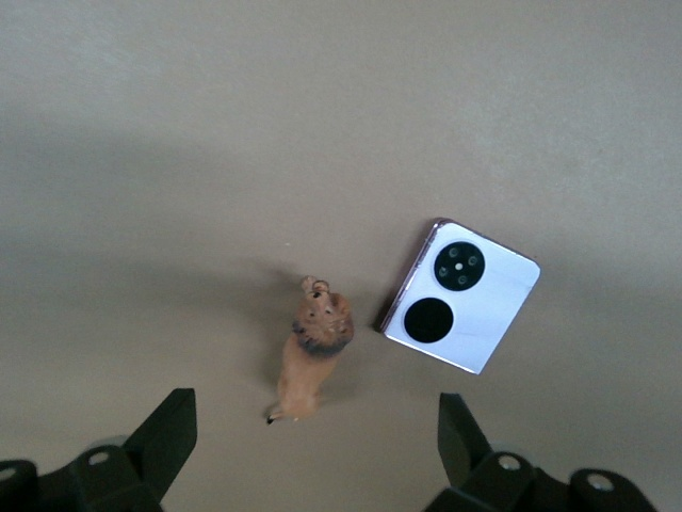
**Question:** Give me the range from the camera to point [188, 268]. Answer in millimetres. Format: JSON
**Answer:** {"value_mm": 264}

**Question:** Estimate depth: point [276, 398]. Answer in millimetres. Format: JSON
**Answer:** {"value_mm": 290}

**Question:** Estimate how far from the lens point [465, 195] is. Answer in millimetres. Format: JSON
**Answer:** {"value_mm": 256}

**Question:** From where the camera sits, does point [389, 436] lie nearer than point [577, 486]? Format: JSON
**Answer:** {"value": false}

